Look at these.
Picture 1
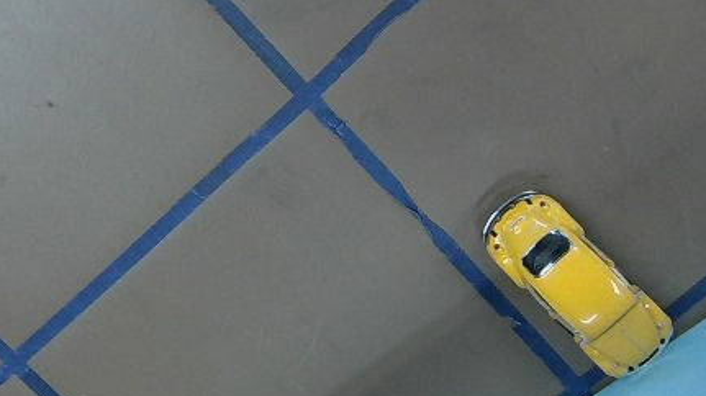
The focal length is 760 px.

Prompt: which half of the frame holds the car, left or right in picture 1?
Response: Right.

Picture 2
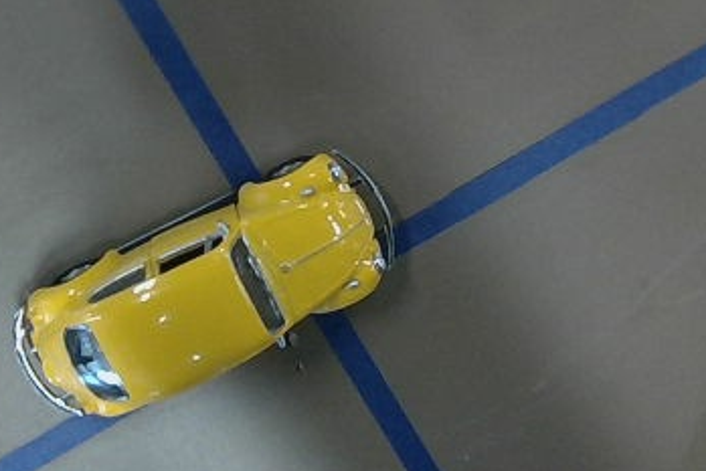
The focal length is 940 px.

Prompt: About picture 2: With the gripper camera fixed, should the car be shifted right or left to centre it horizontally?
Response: Right.

